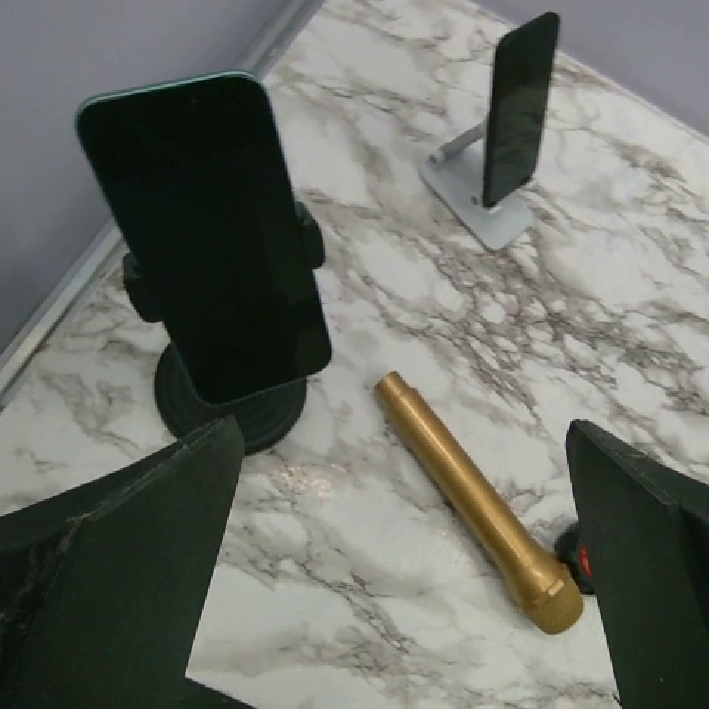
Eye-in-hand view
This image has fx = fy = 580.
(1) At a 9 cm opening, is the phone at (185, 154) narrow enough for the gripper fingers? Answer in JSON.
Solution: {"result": true}
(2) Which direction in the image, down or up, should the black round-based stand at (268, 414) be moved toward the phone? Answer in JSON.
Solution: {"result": "up"}
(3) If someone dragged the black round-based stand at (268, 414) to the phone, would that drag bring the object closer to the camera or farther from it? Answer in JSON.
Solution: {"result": "closer"}
